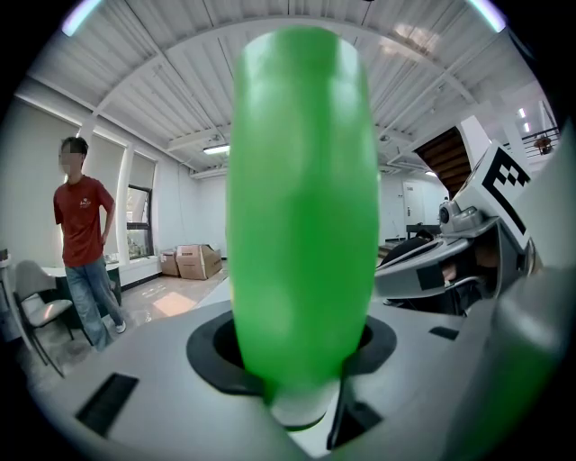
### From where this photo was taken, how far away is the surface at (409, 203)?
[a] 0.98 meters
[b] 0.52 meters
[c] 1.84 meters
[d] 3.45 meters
[d]

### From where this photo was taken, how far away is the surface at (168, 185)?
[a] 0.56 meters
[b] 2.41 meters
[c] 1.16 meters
[b]

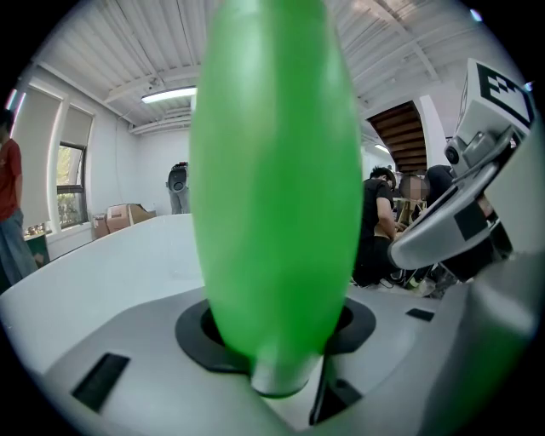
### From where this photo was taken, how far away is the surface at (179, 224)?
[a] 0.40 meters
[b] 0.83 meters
[b]

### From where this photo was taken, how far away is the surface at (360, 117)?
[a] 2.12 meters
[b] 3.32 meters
[a]

